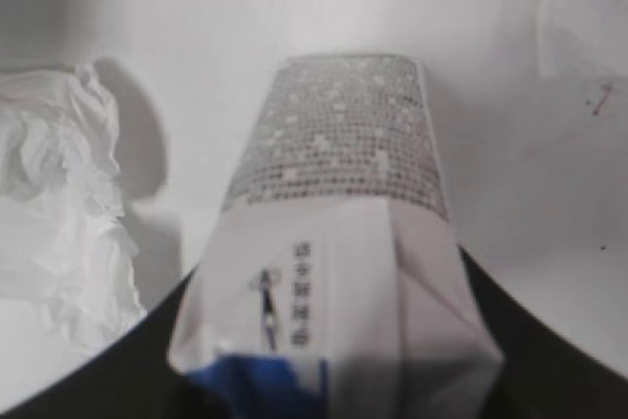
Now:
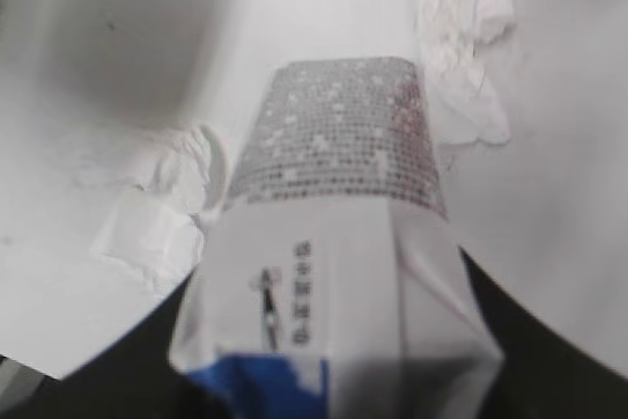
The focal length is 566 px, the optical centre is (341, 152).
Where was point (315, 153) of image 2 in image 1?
moved
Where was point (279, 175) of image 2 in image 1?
moved
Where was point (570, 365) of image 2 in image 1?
on the gripper
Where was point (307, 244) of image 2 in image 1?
moved
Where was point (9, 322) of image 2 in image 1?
out of view
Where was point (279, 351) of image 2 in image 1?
moved
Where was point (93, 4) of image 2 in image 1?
out of view
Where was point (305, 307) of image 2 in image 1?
moved
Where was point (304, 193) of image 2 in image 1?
moved
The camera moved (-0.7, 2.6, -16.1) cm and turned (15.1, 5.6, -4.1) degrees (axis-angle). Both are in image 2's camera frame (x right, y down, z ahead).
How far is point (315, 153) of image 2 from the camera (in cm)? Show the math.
Same point in image 1: it moved, so can't triangulate
Depth ≈ 9.4 cm
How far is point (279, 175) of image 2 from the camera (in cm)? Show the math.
Same point in image 1: it moved, so can't triangulate
Depth ≈ 8.9 cm
